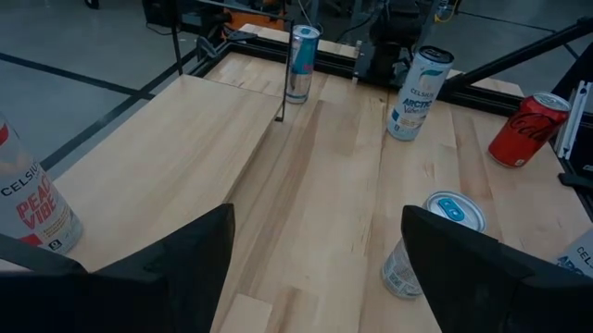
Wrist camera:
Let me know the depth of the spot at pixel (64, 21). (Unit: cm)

approximately 304.8 cm

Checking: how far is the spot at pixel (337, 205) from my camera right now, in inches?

approximately 17.1 in

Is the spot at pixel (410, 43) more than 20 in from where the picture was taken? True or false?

true

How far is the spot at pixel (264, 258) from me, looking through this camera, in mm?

approximately 363 mm

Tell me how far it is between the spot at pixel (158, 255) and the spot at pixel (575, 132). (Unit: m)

approximately 0.770 m

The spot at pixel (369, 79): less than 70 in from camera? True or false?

true

